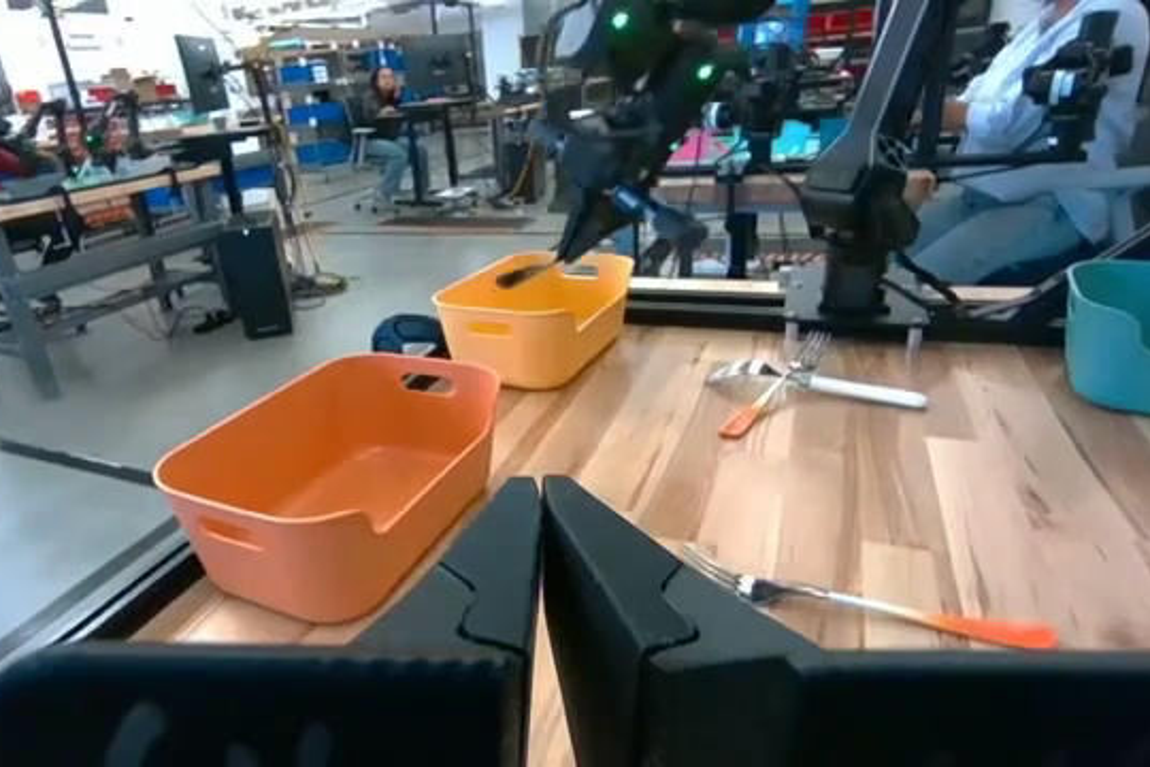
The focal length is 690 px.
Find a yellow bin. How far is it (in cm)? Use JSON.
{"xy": [533, 329], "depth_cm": 59.9}
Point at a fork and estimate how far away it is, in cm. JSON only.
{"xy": [1029, 631], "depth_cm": 32.1}
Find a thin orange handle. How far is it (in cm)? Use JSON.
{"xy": [737, 427], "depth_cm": 53.0}
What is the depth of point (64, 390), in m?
3.147
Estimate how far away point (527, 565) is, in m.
0.073
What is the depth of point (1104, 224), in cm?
134.3
